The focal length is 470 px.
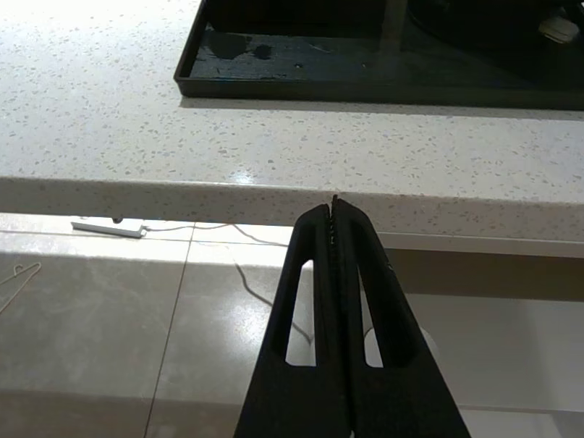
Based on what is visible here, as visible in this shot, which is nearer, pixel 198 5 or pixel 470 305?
pixel 198 5

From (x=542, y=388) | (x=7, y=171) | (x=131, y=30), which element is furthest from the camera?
(x=542, y=388)

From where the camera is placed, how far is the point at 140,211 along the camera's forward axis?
303mm

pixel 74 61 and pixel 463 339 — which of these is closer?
pixel 74 61

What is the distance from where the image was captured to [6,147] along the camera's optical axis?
297mm

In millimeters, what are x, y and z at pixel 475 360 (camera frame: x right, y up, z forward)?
(270, -207, 671)

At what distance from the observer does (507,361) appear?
675 mm

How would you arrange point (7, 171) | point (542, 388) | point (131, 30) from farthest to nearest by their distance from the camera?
point (542, 388)
point (131, 30)
point (7, 171)

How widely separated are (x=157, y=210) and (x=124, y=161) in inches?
1.43

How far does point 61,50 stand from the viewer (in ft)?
1.20

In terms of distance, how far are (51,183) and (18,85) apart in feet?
0.35

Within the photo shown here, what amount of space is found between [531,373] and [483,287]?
0.14 m

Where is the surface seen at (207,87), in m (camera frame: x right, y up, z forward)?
(-0.058, 0.090, 0.323)

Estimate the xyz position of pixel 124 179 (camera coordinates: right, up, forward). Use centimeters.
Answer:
(-10.1, 2.4, 28.2)

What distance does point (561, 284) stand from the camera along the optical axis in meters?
0.72

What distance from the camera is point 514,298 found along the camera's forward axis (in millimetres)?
714

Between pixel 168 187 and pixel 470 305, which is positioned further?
pixel 470 305

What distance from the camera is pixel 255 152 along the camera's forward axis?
11.69 inches

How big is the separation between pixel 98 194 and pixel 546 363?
0.67 m

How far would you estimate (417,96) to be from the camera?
0.35 metres

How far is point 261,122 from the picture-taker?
1.036 feet

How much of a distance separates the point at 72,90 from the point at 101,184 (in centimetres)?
9.5

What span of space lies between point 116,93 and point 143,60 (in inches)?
1.61
